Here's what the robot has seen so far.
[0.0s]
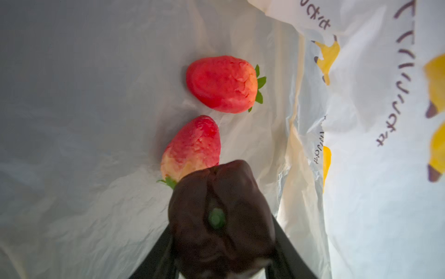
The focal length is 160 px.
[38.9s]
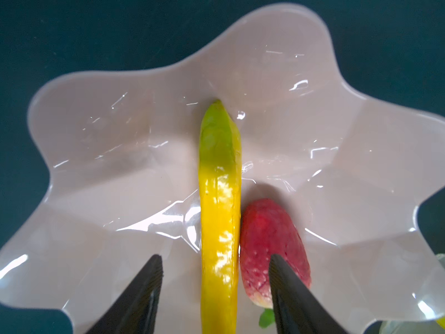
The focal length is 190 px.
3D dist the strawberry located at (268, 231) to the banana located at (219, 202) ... 1.8 inches
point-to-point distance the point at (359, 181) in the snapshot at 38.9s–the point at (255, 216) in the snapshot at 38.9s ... 2.9 inches
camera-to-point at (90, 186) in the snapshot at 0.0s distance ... 4.7 inches
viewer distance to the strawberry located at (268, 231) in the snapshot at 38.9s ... 5.3 inches
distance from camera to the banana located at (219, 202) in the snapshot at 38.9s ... 4.6 inches
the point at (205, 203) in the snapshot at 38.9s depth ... 4.7 inches
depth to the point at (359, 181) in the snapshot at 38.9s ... 5.2 inches
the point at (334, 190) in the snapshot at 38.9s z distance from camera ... 5.6 inches
